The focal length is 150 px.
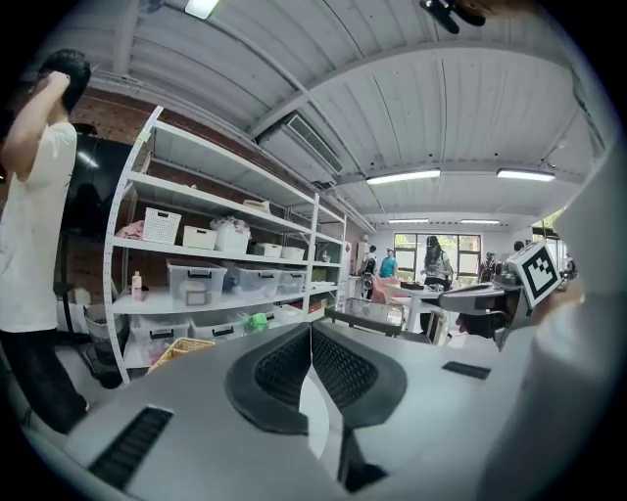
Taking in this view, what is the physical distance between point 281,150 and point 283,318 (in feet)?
7.122

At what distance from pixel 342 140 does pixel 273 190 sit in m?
1.119

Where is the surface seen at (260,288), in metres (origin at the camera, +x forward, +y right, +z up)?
(1.327, -0.454, -0.329)

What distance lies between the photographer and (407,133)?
4.704ft

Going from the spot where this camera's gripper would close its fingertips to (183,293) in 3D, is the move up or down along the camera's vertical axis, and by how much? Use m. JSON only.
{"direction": "down", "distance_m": 0.214}

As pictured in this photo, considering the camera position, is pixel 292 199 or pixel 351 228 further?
pixel 351 228

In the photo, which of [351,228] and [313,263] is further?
[351,228]

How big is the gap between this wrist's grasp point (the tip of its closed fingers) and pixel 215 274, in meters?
1.075

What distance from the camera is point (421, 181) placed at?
2360 millimetres

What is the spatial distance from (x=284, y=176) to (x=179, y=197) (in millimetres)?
1715

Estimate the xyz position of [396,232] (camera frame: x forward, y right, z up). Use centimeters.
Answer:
(518.5, 335.3, 79.2)

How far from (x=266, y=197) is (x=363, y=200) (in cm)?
279.7

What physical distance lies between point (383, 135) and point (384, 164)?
0.678 m

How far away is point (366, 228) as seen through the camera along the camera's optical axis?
5036 millimetres

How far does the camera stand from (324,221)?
2.810 m

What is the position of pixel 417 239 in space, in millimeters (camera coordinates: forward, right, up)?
(4755, 4025, 509)

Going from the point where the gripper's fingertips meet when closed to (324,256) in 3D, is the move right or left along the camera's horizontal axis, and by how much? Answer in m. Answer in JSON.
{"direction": "right", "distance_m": 0.244}

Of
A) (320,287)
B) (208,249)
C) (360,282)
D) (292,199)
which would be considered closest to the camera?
(208,249)

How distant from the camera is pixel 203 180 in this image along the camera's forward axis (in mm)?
1330

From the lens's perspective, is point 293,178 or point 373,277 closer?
point 293,178

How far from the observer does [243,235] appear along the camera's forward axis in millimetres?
1231

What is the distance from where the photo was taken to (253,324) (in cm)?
118.2

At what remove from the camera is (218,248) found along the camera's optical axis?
1145 millimetres

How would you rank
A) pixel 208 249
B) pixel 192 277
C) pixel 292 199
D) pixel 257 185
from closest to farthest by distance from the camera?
pixel 192 277 → pixel 208 249 → pixel 257 185 → pixel 292 199

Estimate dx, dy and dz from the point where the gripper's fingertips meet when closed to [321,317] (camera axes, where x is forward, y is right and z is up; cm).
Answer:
(234.7, 21.7, -107.5)

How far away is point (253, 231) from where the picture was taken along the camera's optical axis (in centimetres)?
188.3

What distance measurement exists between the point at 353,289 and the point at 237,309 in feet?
8.868
